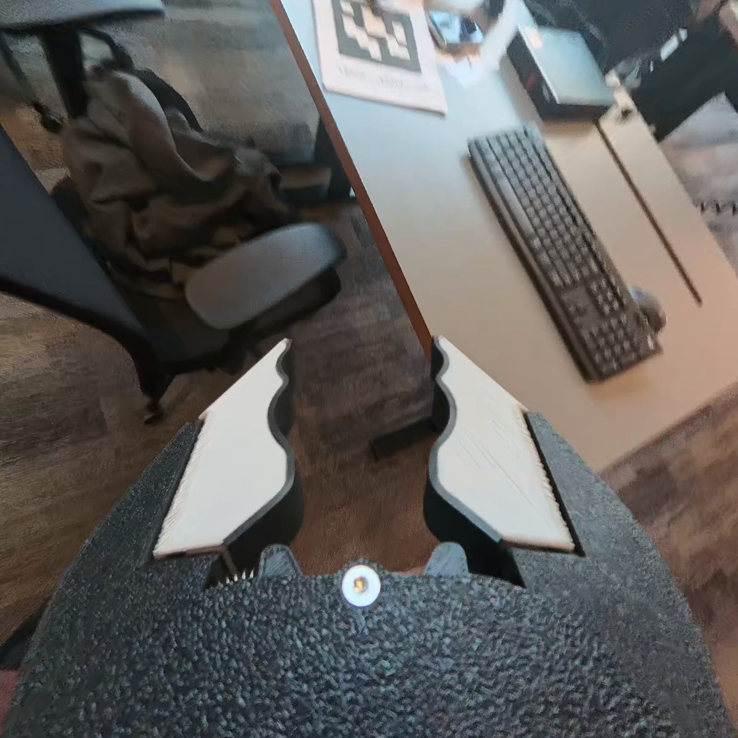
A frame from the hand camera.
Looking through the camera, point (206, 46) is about one thousand four hundred twenty-three millimetres away.
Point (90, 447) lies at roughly nine hundred twenty-two millimetres from the camera.
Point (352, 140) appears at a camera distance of five hundred six millimetres.
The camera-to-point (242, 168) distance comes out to six hundred thirty-four millimetres.
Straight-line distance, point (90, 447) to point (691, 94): two thousand nine hundred twenty-two millimetres.
